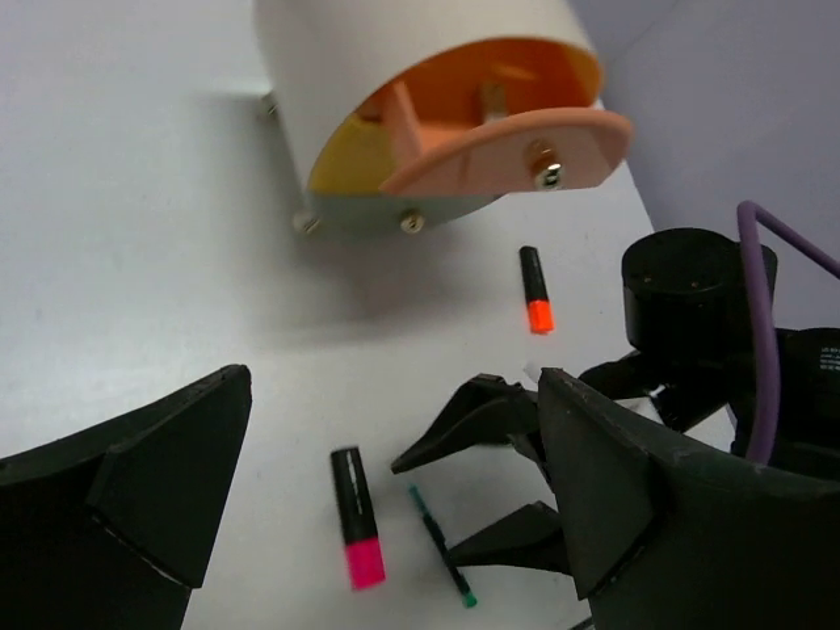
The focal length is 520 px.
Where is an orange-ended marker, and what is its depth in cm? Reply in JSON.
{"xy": [541, 315], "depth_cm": 57.9}
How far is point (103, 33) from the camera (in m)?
0.45
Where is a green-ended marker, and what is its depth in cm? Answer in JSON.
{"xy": [433, 528], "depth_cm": 43.6}
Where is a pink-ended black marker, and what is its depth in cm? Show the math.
Position in the image: (362, 550)
Opposite edges: (344, 449), (370, 587)
Size in pixels = sqrt((370 - 344)^2 + (587 - 449)^2) = 140 px
Actual size: about 10.4 cm
Depth = focal length * actual size / size in pixels = 520 * 10.4 / 140 = 38.6 cm
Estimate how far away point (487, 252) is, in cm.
58.9
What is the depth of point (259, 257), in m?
0.45
